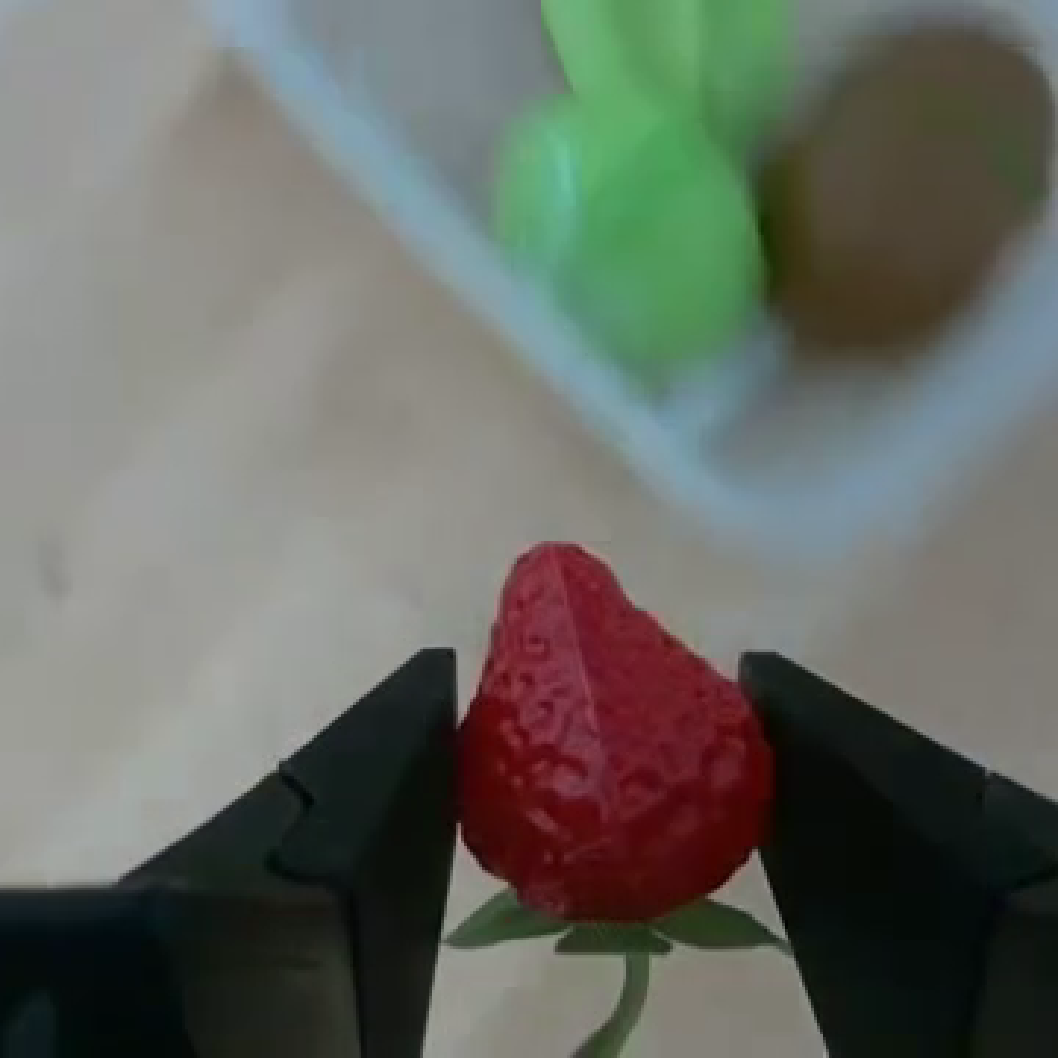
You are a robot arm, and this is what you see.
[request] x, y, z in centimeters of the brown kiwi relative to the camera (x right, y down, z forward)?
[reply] (6.3, -5.9, 15.7)
